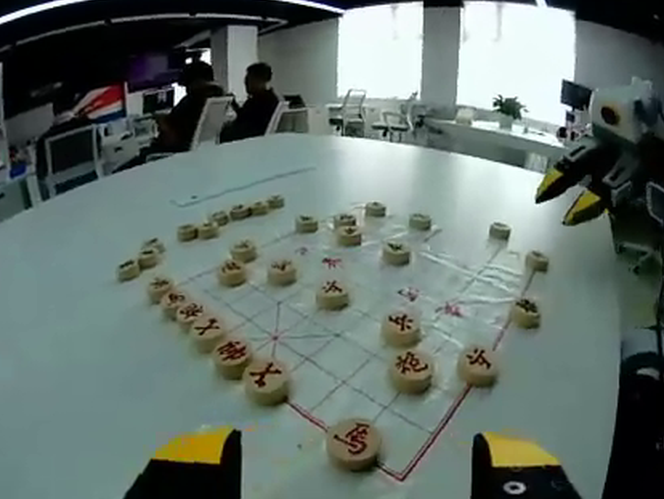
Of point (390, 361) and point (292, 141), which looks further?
point (292, 141)

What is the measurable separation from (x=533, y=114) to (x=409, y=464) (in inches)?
185.55

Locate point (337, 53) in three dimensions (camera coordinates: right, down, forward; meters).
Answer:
(0.057, -3.317, 5.021)

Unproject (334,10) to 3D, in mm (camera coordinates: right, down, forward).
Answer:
(-14, -3947, 4537)

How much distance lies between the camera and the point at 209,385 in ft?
0.601

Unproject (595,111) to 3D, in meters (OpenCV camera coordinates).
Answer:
(0.287, -0.163, 0.266)

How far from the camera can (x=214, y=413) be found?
16.5 cm

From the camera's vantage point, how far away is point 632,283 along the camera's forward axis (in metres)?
1.614

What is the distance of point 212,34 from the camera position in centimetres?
520.5

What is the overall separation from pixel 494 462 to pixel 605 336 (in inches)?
8.69

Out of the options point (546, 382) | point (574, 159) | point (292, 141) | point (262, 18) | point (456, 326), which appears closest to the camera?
point (546, 382)

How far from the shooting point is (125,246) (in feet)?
1.227

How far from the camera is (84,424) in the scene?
0.475 ft

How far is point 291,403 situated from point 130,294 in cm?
20.0

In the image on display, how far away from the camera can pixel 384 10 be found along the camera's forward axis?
4272 mm

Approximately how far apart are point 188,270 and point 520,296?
31.0cm

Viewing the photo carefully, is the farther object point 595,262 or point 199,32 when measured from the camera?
point 199,32

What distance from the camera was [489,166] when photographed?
2.508 ft

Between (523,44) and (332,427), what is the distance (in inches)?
193.14

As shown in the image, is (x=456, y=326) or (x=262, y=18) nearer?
(x=456, y=326)

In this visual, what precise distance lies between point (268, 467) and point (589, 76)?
486.2 centimetres

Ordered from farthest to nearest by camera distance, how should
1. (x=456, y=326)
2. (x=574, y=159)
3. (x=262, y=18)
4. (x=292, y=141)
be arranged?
(x=262, y=18) > (x=292, y=141) > (x=574, y=159) > (x=456, y=326)

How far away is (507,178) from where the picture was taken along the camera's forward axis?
656 millimetres
